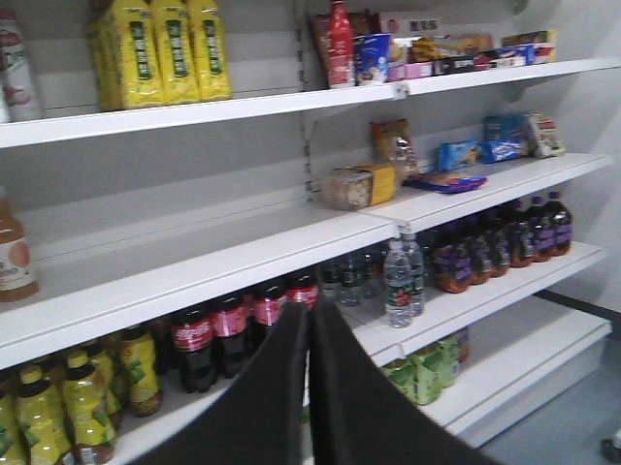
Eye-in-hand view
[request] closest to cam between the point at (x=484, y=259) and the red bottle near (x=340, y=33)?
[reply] the red bottle near (x=340, y=33)
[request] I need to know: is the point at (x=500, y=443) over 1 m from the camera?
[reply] yep
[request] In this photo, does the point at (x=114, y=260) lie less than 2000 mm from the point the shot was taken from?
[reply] yep
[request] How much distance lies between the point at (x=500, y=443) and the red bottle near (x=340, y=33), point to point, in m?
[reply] 1.203 m
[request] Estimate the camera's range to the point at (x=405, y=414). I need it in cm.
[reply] 7.1 cm
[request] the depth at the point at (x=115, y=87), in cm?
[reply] 85.6 cm
